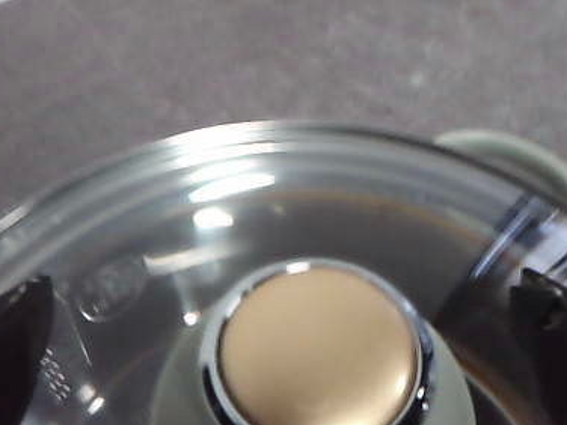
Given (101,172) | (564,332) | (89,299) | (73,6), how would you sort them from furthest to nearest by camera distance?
(73,6) > (101,172) > (89,299) > (564,332)

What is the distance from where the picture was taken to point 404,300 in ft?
0.51

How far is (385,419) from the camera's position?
0.449 feet

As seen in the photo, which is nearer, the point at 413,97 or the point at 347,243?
the point at 347,243

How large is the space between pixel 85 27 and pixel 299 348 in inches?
17.38

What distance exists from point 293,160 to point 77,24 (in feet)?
1.14

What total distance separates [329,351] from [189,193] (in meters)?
0.11

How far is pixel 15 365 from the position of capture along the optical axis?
11.7 cm

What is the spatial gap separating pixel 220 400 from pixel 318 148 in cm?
12.6

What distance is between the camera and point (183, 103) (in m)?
0.46

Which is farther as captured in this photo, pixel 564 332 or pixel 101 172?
pixel 101 172

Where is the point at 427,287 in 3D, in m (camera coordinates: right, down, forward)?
(0.050, 0.026, 0.242)

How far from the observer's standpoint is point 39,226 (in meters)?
0.23

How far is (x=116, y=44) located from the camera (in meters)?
0.51

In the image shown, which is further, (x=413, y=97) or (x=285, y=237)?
(x=413, y=97)

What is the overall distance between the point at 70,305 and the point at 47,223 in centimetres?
3.1

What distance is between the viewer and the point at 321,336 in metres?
0.15

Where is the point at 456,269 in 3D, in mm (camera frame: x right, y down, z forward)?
(60, 19, 240)

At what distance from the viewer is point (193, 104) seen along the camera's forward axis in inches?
18.19

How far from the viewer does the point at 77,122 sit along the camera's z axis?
45.4cm

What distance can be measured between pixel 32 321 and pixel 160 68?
38.9 centimetres

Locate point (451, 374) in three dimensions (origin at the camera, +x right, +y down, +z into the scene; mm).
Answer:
(38, 37, 159)

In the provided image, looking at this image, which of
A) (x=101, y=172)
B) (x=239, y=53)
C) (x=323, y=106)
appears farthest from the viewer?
(x=239, y=53)
